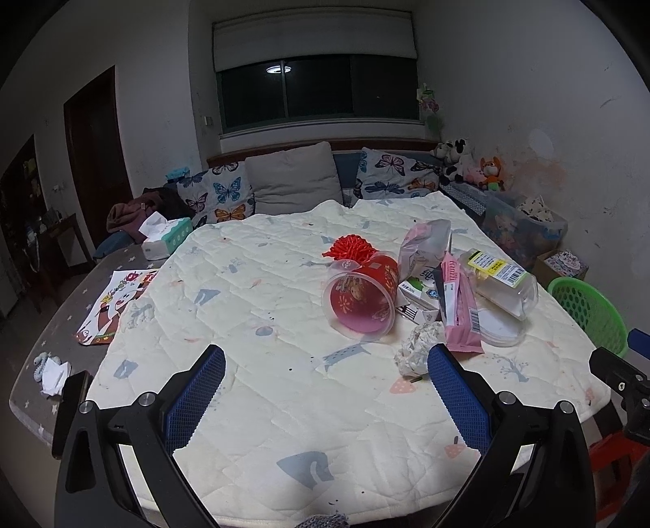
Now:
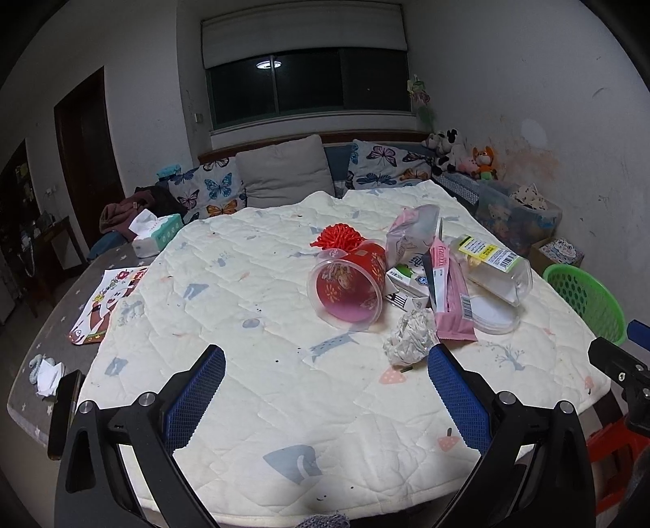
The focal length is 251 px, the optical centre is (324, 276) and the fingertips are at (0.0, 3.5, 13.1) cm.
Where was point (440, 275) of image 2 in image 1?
[451, 289]
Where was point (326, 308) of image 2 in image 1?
[339, 319]
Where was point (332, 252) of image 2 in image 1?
[345, 263]
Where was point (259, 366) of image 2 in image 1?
[273, 374]
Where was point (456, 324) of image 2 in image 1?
[464, 337]
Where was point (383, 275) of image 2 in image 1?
[395, 287]
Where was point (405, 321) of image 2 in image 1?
[417, 334]
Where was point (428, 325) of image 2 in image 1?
[439, 338]
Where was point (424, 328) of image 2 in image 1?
[435, 341]
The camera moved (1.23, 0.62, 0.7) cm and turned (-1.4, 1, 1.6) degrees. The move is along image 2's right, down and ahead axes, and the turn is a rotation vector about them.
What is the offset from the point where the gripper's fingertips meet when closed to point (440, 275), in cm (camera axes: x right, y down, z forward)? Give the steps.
Match in image 1: (451, 289)
Lens distortion: small
Corrected for the turn = (451, 289) rotated by (1.4, -1, -1.6) degrees = (446, 279)
Shift in x = 446 − 440 = 6 px, too small to triangulate
Depth by eye ≈ 25.8 cm
Right of the camera ≈ 13.0 cm
Down from the camera ≈ -0.1 cm
Offset = (right, down, depth) − fingertips = (13.0, -0.1, 25.8) − (0.0, 3.5, 13.1) = (13.0, -3.6, 12.7) cm
Is that point where the fingertips would close? no
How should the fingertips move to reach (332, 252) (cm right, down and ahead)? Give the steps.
Match in image 1: (345, 263)
Lens distortion: small
Corrected for the turn = (345, 263) rotated by (1.4, -1, -1.6) degrees = (340, 256)
Shift in x = 340 − 332 = 8 px, too small to triangulate
Depth by eye ≈ 37.8 cm
Right of the camera = (x − centre x) × depth ÷ focal length = (332 − 324) × 37.8 ÷ 251 = 1.2 cm
Down from the camera = (y − centre y) × depth ÷ focal length = (252 − 276) × 37.8 ÷ 251 = -3.6 cm
Offset = (right, down, depth) − fingertips = (1.2, -3.6, 37.8) − (0.0, 3.5, 13.1) = (1.2, -7.1, 24.7) cm
Is that point where the fingertips would close? no
